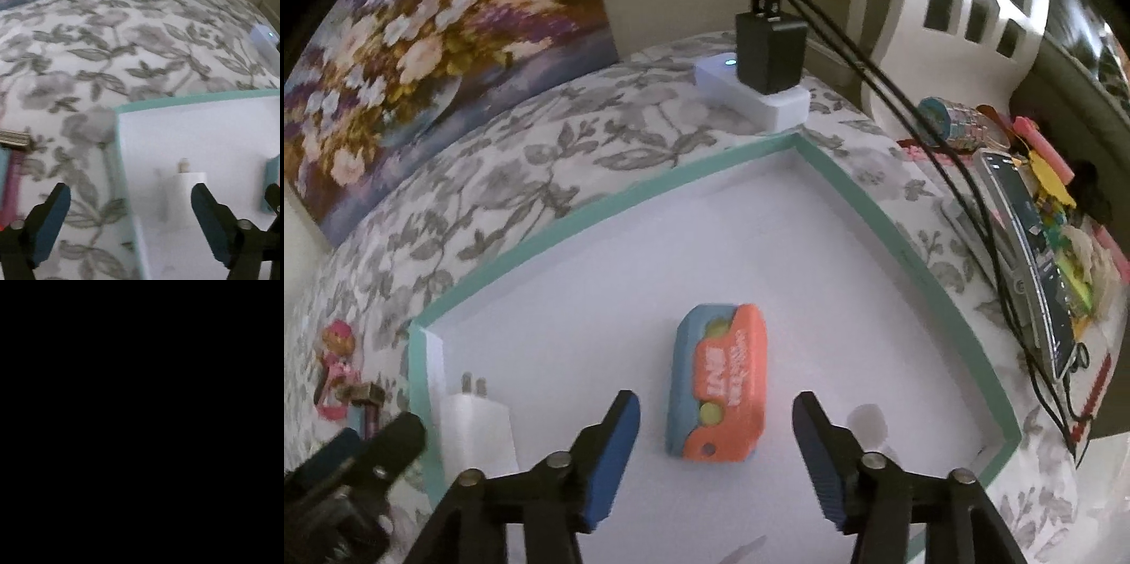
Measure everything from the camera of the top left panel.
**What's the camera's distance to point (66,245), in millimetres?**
158

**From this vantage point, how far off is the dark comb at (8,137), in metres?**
0.169

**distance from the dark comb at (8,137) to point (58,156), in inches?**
2.3

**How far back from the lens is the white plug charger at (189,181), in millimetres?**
145

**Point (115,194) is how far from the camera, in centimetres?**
18.1

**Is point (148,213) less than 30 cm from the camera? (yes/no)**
yes

